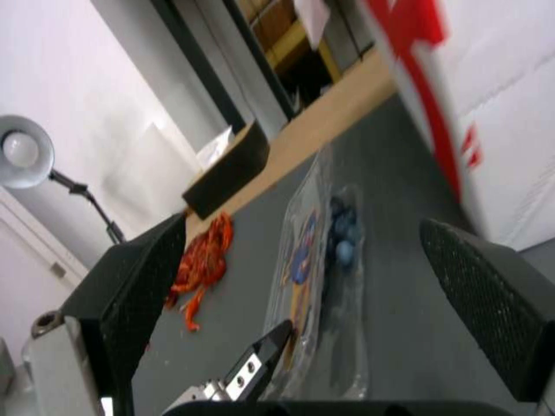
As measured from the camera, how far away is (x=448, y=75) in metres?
0.155

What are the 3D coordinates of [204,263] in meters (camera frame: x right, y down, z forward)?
(-0.139, 0.076, 0.523)

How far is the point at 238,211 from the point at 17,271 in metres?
0.798

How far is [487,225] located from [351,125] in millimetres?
349

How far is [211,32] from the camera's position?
1.164m

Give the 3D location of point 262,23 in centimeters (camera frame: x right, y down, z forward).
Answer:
(-12.9, -108.9, 217.6)

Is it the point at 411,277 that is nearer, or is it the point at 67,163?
the point at 411,277

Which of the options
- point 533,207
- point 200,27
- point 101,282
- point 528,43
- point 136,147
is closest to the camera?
point 101,282

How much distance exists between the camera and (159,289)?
94 millimetres

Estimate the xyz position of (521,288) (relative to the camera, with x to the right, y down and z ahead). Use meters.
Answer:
(0.065, 0.016, 0.074)

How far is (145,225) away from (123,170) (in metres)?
0.169

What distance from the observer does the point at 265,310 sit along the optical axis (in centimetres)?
35.4

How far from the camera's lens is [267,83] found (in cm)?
140.6

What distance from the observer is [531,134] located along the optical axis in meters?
0.162

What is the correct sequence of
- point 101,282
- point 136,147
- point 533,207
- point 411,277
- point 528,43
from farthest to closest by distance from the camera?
1. point 136,147
2. point 411,277
3. point 533,207
4. point 528,43
5. point 101,282

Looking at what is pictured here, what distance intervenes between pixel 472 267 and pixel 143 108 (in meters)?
0.906

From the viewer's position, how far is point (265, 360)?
0.789 ft

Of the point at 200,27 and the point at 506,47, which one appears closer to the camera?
the point at 506,47

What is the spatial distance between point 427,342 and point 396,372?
28 mm

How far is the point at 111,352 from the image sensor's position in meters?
0.069

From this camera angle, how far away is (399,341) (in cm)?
21.8

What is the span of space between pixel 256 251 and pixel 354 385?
0.872 ft
